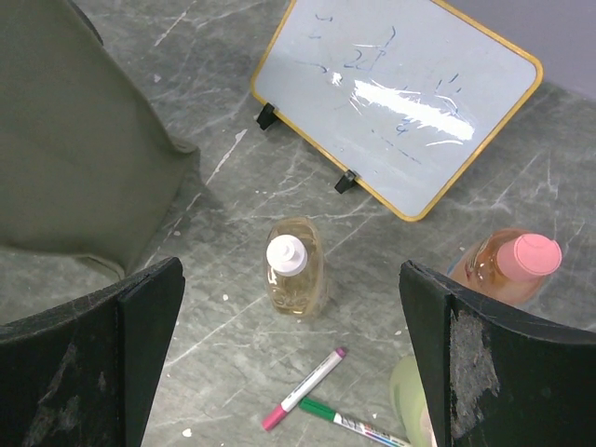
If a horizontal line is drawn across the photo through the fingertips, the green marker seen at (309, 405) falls below it.
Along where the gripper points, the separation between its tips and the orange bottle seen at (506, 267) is 6 cm.
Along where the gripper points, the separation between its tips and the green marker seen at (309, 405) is 2 cm.
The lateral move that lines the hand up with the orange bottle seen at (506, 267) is 15 cm to the right.
